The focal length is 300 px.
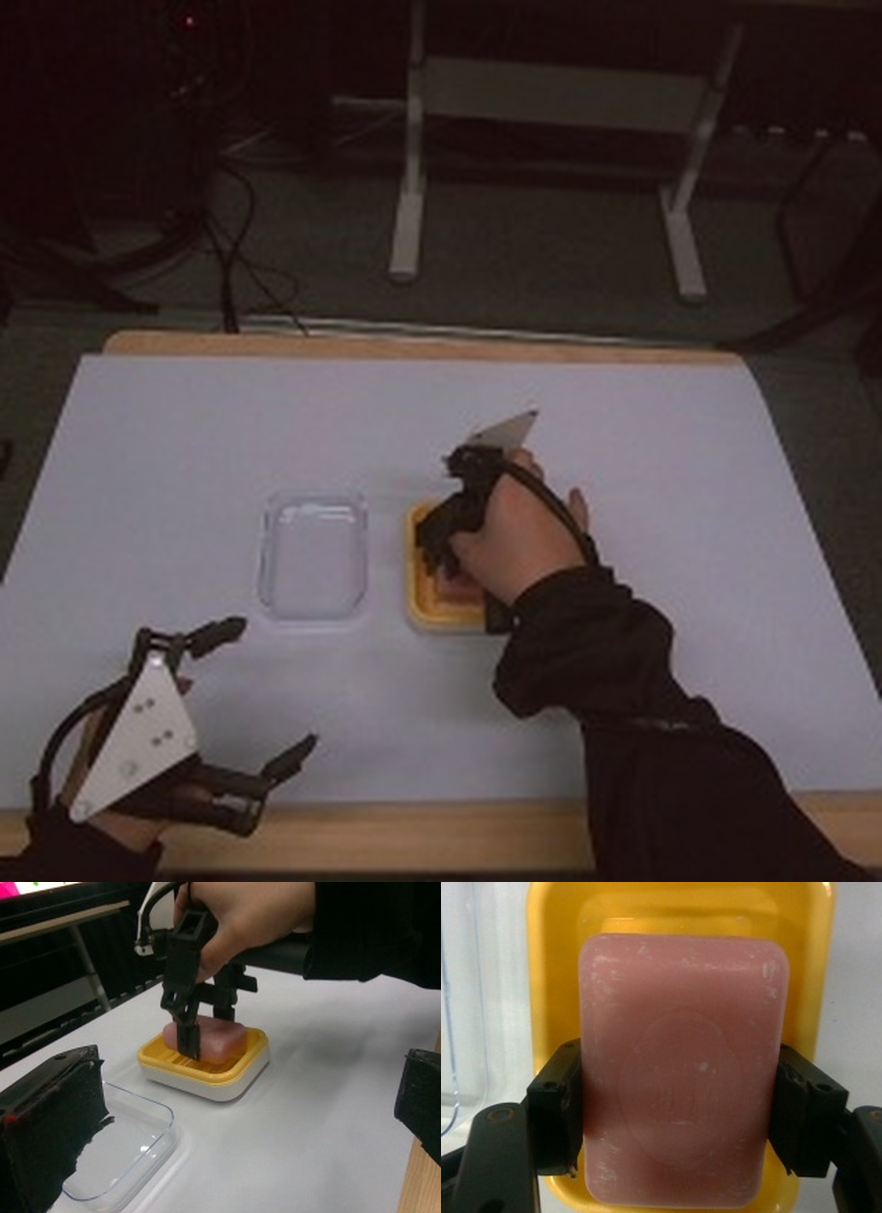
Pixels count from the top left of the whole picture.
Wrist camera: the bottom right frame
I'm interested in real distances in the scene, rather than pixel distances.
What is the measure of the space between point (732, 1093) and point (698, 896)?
7.1 centimetres

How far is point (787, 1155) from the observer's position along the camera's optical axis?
0.078 metres

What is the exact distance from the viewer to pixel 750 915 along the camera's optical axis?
4.27 inches

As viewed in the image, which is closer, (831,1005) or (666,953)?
(666,953)

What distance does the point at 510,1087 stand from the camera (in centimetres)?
14.8

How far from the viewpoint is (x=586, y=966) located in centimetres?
7.2

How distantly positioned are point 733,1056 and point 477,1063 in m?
0.133

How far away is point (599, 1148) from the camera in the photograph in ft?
0.273

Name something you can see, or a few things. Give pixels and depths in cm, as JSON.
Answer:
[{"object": "pink soap", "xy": [681, 1068], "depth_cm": 7.7}]

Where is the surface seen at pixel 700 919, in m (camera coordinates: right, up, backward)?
(0.015, 0.048, -0.113)

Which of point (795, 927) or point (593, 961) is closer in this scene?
point (593, 961)

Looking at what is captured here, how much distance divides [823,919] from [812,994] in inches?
0.81

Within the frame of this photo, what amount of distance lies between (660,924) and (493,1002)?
3.50 inches

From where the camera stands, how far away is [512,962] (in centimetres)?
13.5

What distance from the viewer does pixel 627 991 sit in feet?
0.236

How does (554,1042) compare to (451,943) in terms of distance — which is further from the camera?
(451,943)

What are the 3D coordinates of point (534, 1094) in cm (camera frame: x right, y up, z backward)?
(-2.9, -1.1, -6.7)

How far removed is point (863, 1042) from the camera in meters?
0.126
